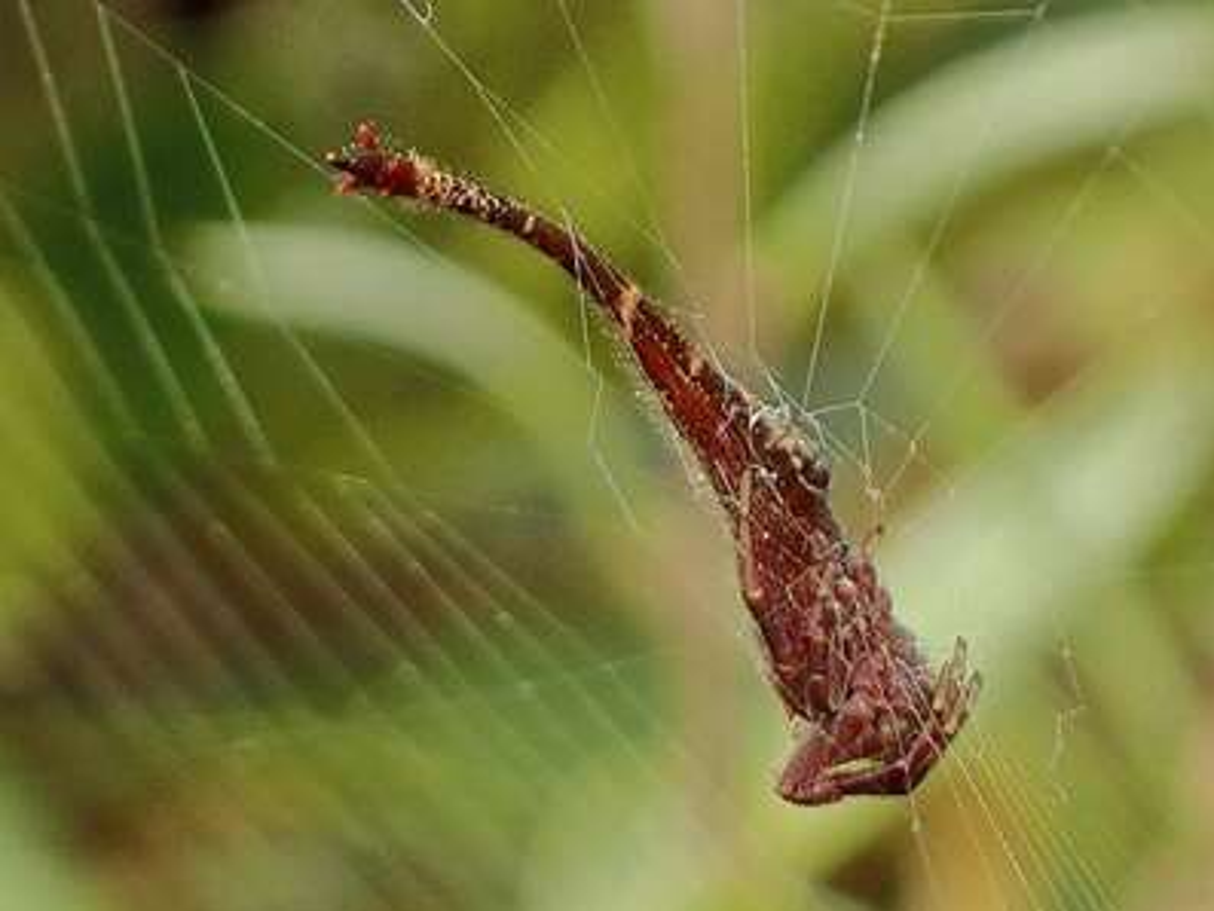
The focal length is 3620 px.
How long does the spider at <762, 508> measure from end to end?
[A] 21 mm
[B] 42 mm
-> A
